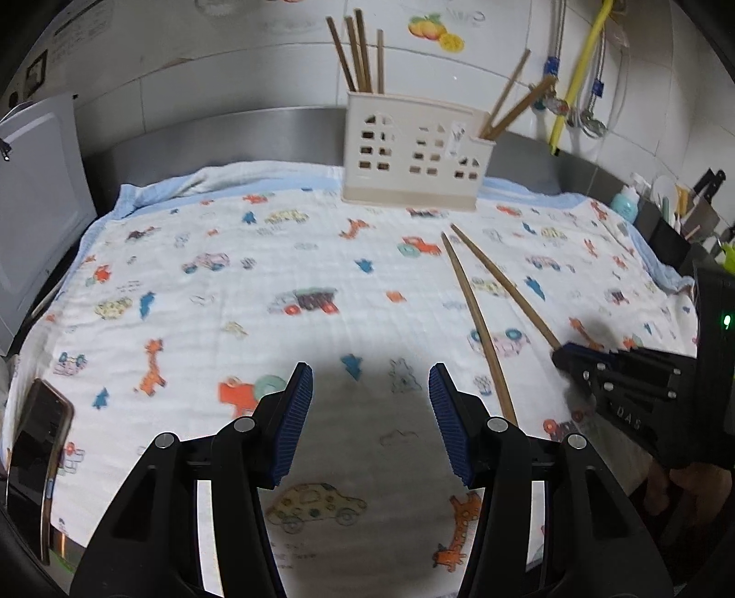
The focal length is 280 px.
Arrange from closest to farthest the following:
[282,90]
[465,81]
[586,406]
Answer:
[586,406] → [282,90] → [465,81]

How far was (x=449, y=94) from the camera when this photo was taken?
378 mm

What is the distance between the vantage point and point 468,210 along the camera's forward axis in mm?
372

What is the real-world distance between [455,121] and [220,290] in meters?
0.31

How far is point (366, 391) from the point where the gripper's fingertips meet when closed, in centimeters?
4.5

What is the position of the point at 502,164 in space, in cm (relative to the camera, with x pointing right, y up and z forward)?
(25.7, 25.8, 46.4)

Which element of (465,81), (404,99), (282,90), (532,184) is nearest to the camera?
(404,99)

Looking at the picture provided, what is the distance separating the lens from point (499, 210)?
39.3 centimetres

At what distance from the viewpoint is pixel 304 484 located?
12.3 centimetres

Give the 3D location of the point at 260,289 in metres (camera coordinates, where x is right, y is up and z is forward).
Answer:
(-0.092, 0.007, 0.223)

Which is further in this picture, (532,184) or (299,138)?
(532,184)

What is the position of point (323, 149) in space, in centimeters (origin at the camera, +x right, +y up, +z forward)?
(-7.3, 22.8, 39.1)

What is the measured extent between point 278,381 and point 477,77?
1.757ft

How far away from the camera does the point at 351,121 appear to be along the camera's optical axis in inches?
10.87

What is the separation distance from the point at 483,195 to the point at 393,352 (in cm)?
36.3

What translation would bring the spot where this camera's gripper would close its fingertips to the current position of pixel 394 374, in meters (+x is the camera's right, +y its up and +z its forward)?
(0.016, -0.015, 0.049)

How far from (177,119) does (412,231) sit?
16.35 inches

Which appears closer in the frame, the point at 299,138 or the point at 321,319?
the point at 321,319

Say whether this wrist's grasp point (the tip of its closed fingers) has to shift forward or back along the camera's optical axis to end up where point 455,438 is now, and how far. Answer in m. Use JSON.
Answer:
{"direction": "back", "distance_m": 0.051}

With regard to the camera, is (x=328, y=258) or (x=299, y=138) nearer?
(x=328, y=258)

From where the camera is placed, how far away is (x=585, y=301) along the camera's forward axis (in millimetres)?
256

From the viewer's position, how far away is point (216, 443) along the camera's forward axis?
64 millimetres

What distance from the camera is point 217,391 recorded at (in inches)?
6.07

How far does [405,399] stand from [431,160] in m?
0.28

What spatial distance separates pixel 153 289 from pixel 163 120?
1.055 ft

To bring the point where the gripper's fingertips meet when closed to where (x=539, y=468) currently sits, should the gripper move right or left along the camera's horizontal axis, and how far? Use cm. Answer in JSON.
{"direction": "right", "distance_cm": 4.9}

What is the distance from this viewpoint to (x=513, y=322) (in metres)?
0.22
